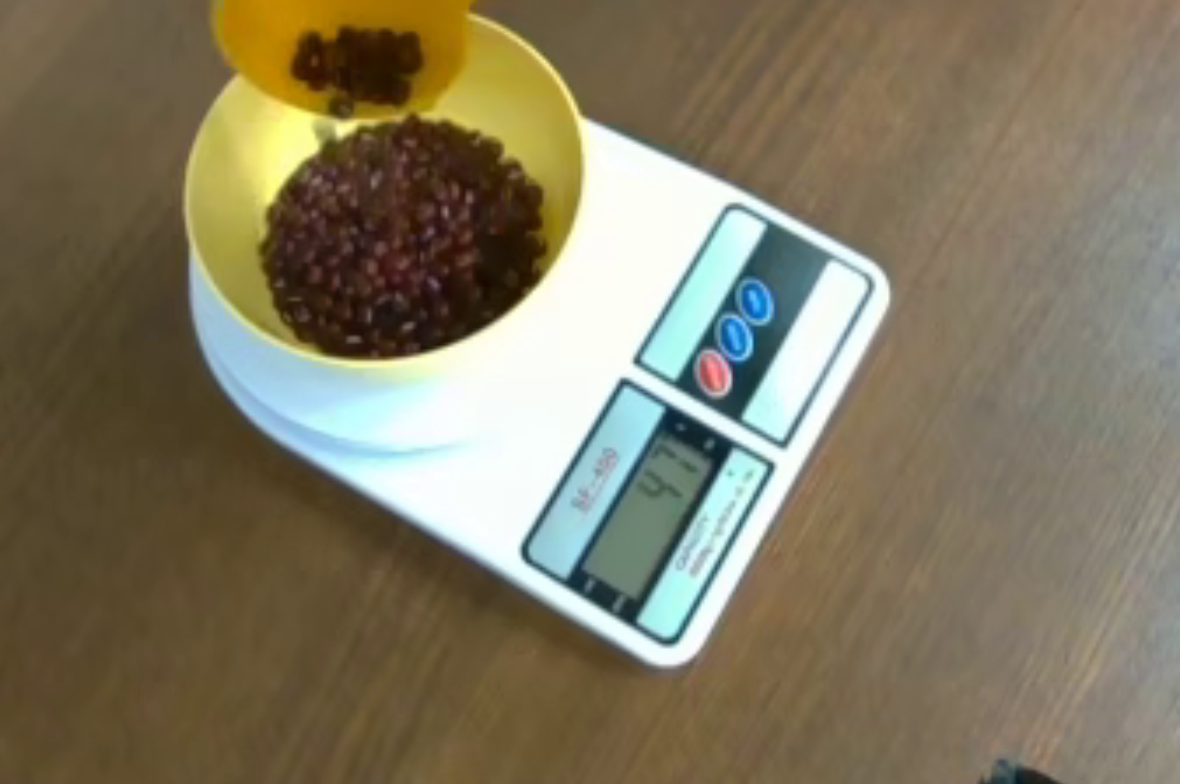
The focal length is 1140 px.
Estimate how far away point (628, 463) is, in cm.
36.0
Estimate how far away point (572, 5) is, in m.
0.44
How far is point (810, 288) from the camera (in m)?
0.38
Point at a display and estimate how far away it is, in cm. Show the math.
Location: (653, 505)
Edge pixels: (609, 583), (689, 447)
Apparent span = sqrt((689 - 609)**2 + (583 - 447)**2) = 158 px
Real span ~ 5.1 cm
Distance from the camera = focal length * real span / apparent span = 1140 * 5.1 / 158 = 36.8 cm
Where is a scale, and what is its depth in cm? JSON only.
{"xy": [593, 463], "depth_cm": 36.0}
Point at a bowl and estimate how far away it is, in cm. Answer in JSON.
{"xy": [505, 99], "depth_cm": 35.8}
